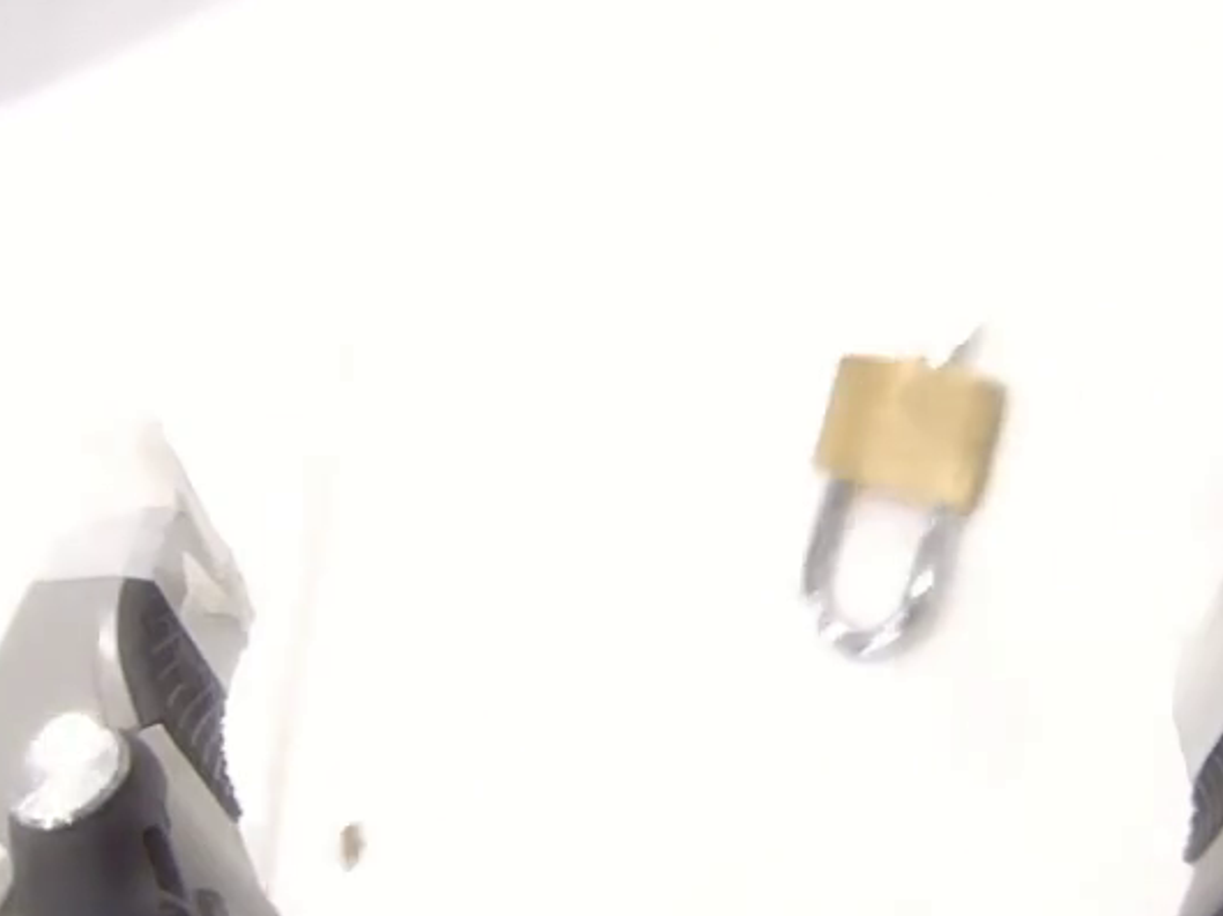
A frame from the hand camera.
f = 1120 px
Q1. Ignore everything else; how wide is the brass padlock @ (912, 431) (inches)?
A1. 1.6 inches

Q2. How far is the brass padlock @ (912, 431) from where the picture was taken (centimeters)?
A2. 28.6 centimeters

